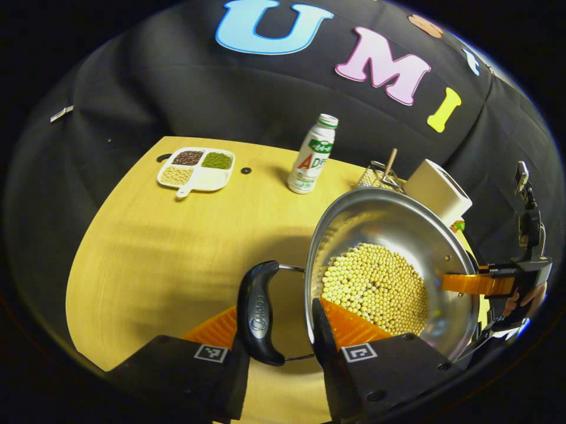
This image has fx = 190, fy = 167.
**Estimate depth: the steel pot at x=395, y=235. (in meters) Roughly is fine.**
It's about 0.24 m away.

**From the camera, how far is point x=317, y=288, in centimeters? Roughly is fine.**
It's about 18 cm away.

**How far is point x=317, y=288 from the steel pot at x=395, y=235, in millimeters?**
Estimated: 155 mm.

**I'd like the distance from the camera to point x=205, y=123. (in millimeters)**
Roughly 483 mm from the viewpoint.

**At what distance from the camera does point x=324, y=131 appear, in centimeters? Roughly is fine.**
Its depth is about 32 cm.

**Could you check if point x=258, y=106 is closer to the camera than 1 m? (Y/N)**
Y

